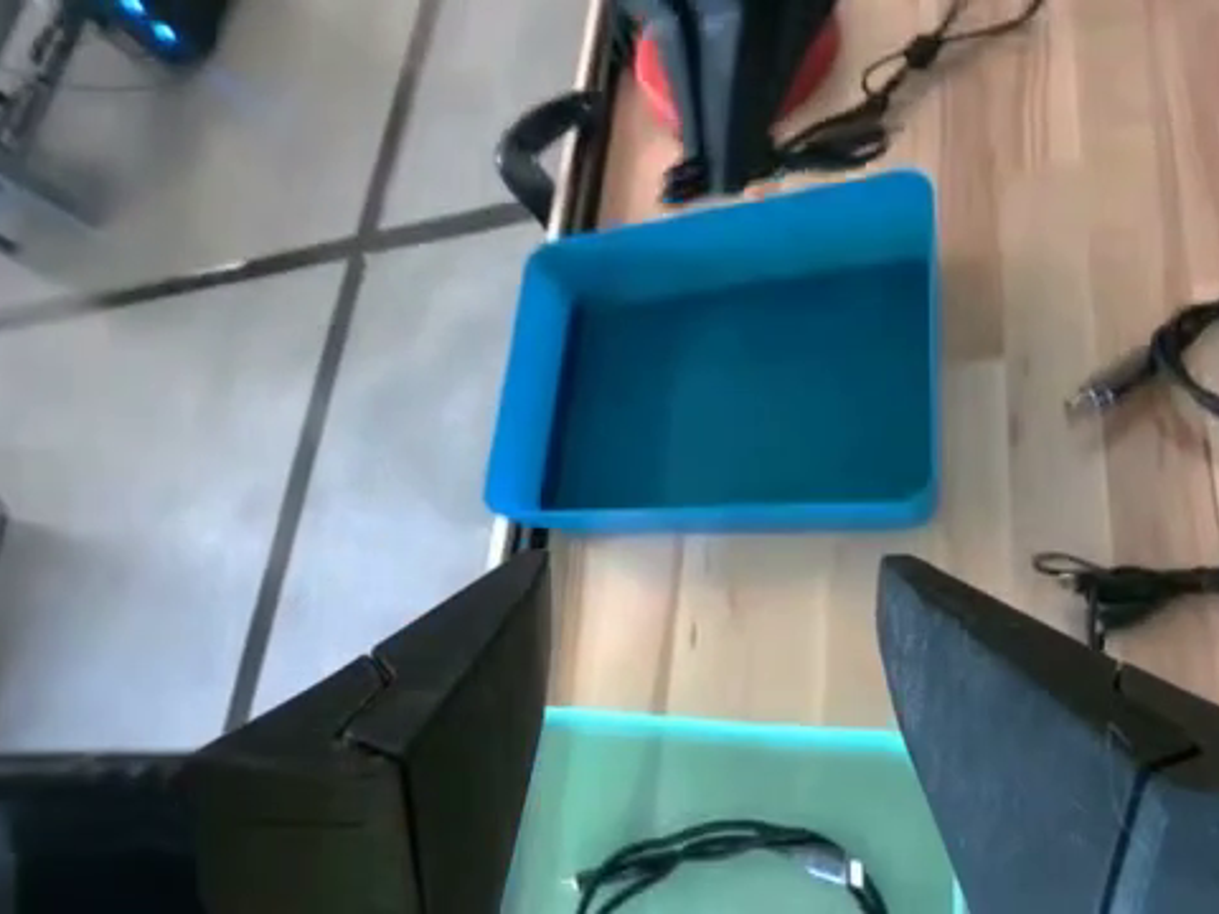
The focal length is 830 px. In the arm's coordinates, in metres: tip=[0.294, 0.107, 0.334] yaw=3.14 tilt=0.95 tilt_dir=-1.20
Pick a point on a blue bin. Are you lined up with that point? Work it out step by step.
Blue bin: at (719, 392)
Spot straight below the gripper: (1010, 831)
Error right in the image ≈ -0.116 m
Error up in the image ≈ 0.257 m
Image right, in the arm's axes = (cos(yaw), sin(yaw)) = (cos(3.14), sin(3.14)) = (-1.000, 0.002)
Image up, in the arm's axes = (-sin(yaw), cos(yaw)) = (-0.002, -1.000)
Move = error right × image right + error up × image up = -0.116 × (-1.000, 0.002) + 0.257 × (-0.002, -1.000) = (0.115, -0.257) m
New position = tip + move = (0.294, 0.107) + (0.115, -0.257) = (0.409, -0.150) m
Distance to move = √(0.115² + (-0.257)²) = 0.282 m
Lined up (within 0.02 m)? 0.282 ≥ 0.02, so no
